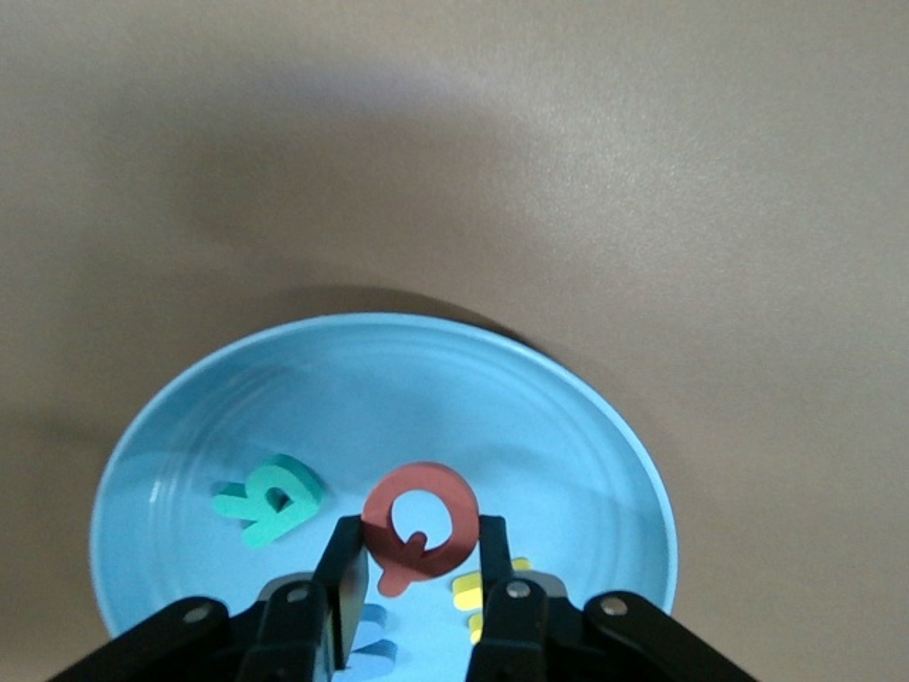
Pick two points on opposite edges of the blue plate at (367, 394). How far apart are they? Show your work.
True size: about 16.9 cm
Opposite edges: (103, 480), (648, 456)
Apparent size = sqrt((648 - 103)^2 + (480 - 456)^2) = 546 px
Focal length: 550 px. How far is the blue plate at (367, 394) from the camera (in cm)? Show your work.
Distance from the camera = focal length * true size / apparent size = 550 * 16.9 / 546 = 17.0 cm
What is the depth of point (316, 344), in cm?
17.0
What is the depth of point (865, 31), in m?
0.156
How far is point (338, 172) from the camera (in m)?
0.167
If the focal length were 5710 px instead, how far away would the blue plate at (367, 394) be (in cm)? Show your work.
Distance from the camera = focal length * true size / apparent size = 5710 * 16.9 / 546 = 176.7 cm
